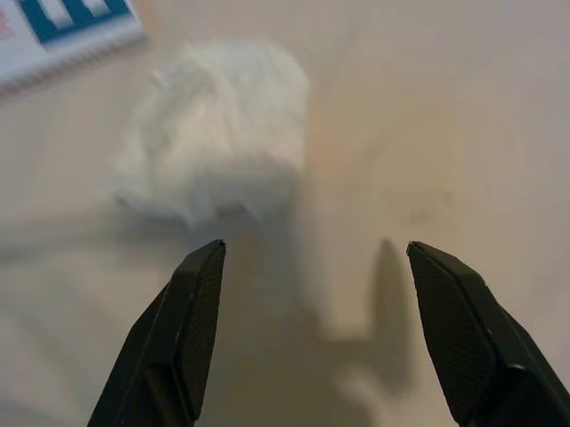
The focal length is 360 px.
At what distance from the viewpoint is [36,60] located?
134mm

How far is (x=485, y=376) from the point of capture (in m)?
0.065

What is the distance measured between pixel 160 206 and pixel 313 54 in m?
0.084

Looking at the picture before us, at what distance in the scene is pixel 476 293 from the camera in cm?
7.7

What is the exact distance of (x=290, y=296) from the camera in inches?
4.69

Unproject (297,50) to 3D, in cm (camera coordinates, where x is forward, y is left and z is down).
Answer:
(14.3, -0.5, -6.3)

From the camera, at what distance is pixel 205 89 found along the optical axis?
132 millimetres

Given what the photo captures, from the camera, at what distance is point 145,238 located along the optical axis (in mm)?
118

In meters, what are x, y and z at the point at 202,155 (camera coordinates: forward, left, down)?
(0.122, 0.028, -0.018)

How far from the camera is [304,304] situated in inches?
4.68

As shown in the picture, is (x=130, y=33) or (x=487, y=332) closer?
(x=487, y=332)

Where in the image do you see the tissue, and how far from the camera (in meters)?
(215,133), 0.125 meters

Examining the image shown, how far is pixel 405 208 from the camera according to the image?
12.8cm

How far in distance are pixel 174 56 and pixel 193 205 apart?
0.062 meters

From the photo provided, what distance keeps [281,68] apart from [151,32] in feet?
0.179

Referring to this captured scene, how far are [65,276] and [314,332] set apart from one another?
0.082 meters

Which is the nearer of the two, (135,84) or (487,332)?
(487,332)
